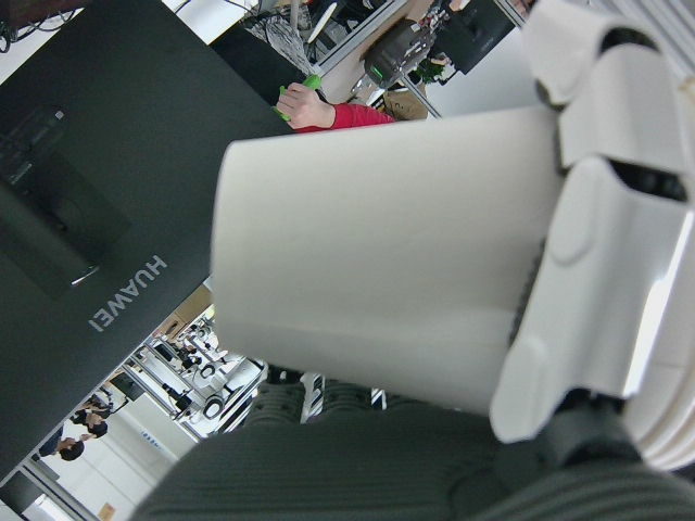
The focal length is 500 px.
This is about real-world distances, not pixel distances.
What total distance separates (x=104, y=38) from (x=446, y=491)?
0.64 m

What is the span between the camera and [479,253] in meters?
0.09

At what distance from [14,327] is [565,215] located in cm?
63.4

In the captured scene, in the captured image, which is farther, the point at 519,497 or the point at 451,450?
the point at 451,450

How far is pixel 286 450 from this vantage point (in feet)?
0.31

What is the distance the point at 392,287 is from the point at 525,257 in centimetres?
2.5

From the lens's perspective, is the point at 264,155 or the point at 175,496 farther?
the point at 264,155

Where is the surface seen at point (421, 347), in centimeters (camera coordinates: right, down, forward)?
(1.4, 1.6, 9.9)

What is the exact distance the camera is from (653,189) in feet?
0.24

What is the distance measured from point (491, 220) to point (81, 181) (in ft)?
1.89

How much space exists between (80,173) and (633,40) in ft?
1.94

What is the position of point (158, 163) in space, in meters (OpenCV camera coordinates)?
(-0.215, -0.114, 0.567)

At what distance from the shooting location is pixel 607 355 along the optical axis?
0.244ft

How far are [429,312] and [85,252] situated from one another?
1.825 ft

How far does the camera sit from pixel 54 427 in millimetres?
568

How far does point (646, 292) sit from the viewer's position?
0.240 ft

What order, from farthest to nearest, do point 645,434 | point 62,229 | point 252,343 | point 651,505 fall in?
point 62,229 → point 252,343 → point 645,434 → point 651,505

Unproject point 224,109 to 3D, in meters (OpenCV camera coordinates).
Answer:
(-0.142, -0.177, 0.574)

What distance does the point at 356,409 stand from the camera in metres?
0.13

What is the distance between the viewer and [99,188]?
0.56 meters

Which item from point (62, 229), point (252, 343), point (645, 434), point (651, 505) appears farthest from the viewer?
point (62, 229)

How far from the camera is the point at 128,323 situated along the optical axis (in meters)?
0.57

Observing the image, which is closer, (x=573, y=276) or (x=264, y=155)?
(x=573, y=276)
